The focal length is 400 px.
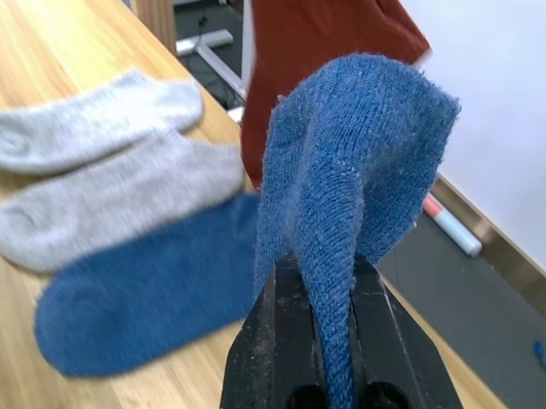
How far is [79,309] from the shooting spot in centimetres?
24.3

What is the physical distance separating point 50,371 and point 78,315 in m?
0.034

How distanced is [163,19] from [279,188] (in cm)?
46.0

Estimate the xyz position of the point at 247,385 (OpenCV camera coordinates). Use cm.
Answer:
(-0.4, 2.7, 5.9)

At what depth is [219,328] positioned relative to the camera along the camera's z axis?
25.2 cm

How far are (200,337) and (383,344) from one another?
205 mm

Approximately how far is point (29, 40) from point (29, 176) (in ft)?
0.688

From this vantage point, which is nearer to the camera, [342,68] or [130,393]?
[342,68]

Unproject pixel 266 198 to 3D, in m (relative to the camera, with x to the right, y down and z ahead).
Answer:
(-0.002, -0.002, 0.120)

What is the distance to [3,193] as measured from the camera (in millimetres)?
304

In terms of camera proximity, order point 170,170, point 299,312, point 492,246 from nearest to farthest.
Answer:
point 299,312
point 170,170
point 492,246

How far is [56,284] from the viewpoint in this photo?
0.251m

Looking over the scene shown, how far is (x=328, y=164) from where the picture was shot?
81 millimetres

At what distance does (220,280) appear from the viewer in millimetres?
269

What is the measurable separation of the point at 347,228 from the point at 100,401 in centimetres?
21.3

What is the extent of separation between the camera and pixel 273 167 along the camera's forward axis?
116 mm

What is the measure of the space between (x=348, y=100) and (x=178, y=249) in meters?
0.216

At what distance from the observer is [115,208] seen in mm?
293

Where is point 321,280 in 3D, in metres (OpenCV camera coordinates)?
(0.009, 0.014, 0.071)

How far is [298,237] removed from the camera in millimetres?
80

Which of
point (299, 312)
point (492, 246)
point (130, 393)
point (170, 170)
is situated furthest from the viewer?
point (492, 246)

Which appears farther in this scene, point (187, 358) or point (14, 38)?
point (14, 38)

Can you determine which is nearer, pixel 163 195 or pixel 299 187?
pixel 299 187
